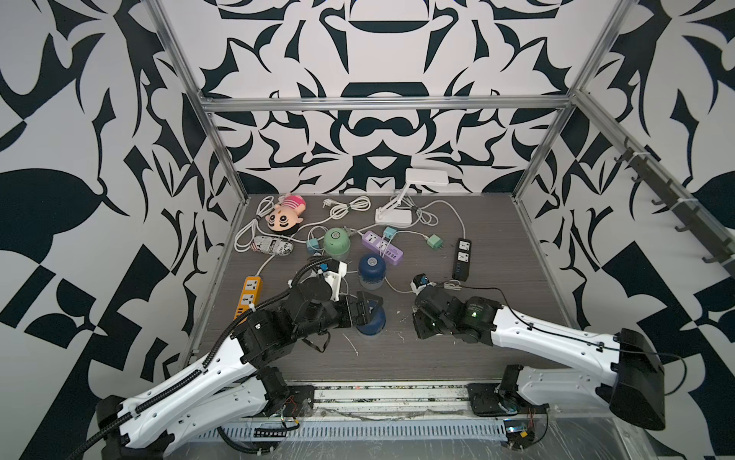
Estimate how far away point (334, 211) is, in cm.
113.1
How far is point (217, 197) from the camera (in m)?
1.074
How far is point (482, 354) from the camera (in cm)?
83.4
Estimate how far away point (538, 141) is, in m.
1.075
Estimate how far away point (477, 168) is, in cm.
117.1
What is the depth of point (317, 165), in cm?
115.0
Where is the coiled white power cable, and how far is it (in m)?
(361, 203), 1.156 m
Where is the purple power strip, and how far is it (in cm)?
(387, 250), 101.3 cm
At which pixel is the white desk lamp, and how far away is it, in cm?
(387, 214), 110.9 cm
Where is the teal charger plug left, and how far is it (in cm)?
(312, 243), 102.5 cm
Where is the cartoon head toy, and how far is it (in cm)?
(288, 212), 105.0 cm
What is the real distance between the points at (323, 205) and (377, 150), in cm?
30.7
